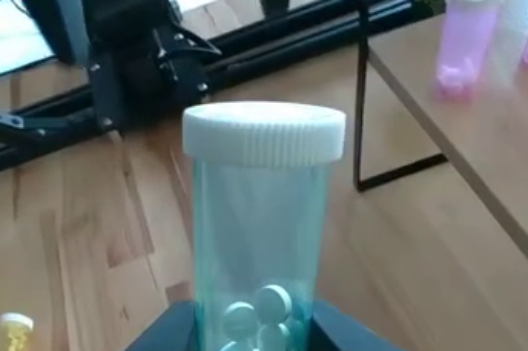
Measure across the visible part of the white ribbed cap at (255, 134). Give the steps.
True span ≈ 2.8 cm
Edge pixels: (183, 134), (344, 134)
Span in pixels = 344 − 183 = 161 px
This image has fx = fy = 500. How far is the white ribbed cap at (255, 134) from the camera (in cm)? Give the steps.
Distance = focal length × true span ÷ span in pixels = 500 × 2.8 ÷ 161 = 8.7 cm
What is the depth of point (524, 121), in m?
0.26
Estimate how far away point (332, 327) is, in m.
0.09
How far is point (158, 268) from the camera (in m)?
0.43
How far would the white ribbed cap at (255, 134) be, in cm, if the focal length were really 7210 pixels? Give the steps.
Distance = focal length × true span ÷ span in pixels = 7210 × 2.8 ÷ 161 = 125.4 cm
